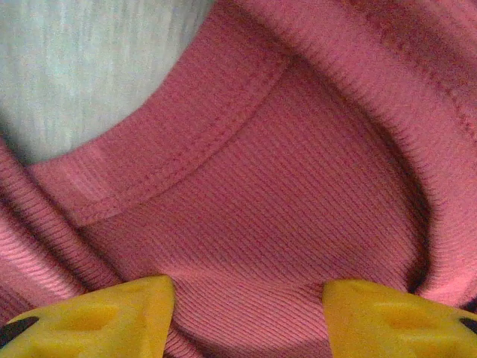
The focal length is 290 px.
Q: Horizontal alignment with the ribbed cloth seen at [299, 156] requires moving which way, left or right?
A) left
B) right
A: B) right
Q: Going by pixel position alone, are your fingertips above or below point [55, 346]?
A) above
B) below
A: A) above
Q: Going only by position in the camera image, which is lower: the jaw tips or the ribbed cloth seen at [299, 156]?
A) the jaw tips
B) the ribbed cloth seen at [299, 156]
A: A) the jaw tips
